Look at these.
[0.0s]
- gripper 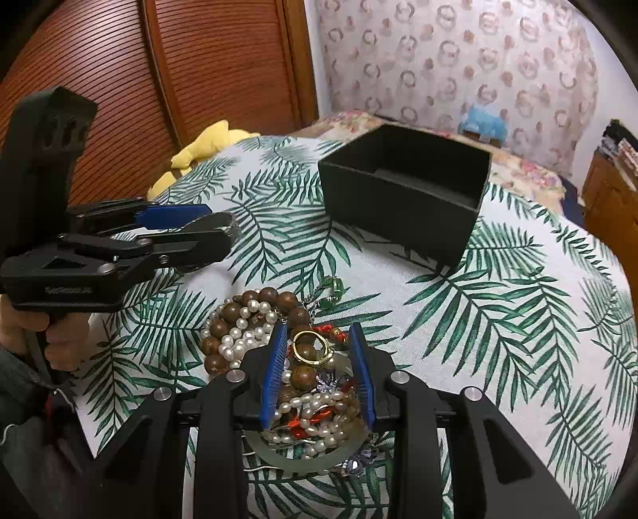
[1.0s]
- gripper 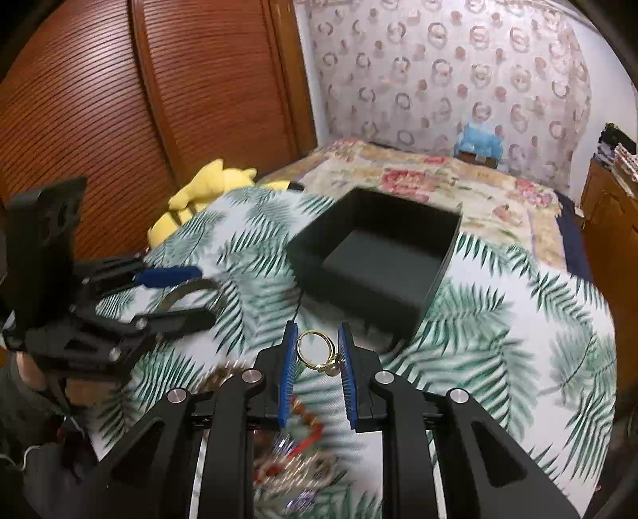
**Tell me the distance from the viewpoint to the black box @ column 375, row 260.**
From the viewpoint of this photo, the black box @ column 375, row 260 is 26.5 cm away.

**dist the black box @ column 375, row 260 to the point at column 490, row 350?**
The point at column 490, row 350 lies at a distance from the black box @ column 375, row 260 of about 15.3 cm.

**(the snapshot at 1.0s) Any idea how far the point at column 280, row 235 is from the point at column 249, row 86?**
The direct distance between the point at column 280, row 235 and the point at column 249, row 86 works out to 105.1 cm.

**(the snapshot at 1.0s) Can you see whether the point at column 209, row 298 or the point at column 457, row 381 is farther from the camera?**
Between the point at column 209, row 298 and the point at column 457, row 381, the greater distance from the camera belongs to the point at column 209, row 298.

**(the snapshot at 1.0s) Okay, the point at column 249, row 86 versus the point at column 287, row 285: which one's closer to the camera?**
Of the point at column 249, row 86 and the point at column 287, row 285, nearest the camera position is the point at column 287, row 285.

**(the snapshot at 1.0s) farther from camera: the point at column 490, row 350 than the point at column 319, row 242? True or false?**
false

